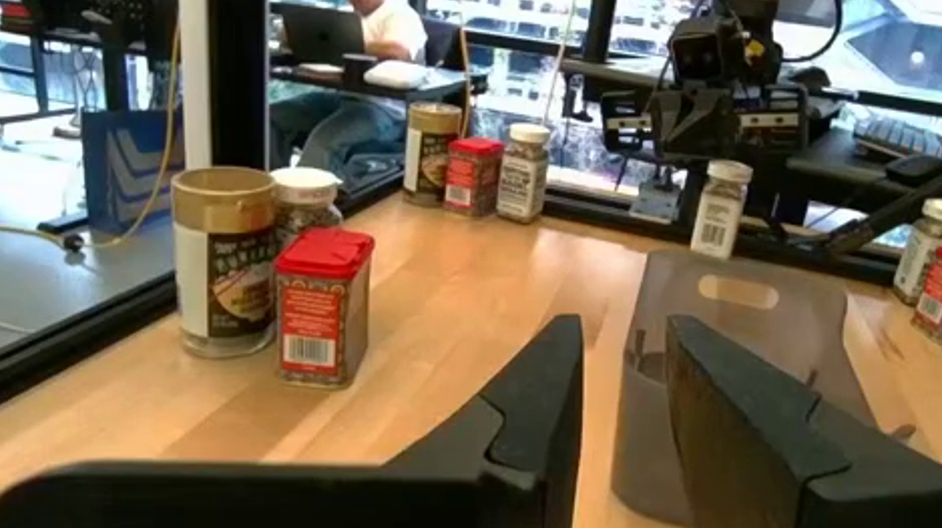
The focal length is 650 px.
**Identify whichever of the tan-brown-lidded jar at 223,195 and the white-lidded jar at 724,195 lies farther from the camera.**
white-lidded jar

